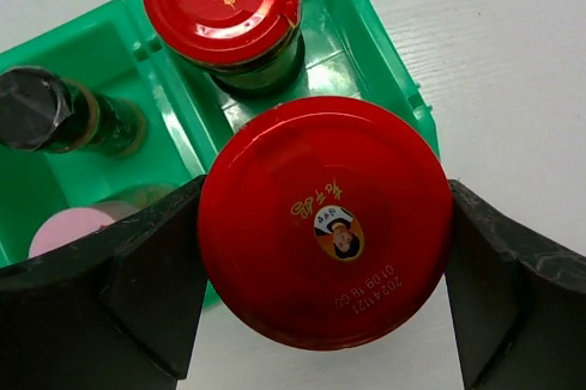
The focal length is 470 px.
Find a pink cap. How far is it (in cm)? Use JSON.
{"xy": [71, 224], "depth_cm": 21.5}
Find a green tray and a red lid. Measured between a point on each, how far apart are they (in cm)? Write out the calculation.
Green tray: at (110, 48), depth: about 28.0 cm
Red lid: at (326, 203), depth: about 11.8 cm
Offset in the image plane: about 15.3 cm
Depth offset = 28.0 - 11.8 = 16.2 cm
Distance = sqrt(offset in the image plane^2 + depth offset^2) = sqrt(15.3^2 + 16.2^2) = 22.3 cm
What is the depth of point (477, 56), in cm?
34.2
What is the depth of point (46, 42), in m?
0.250
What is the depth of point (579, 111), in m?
0.342
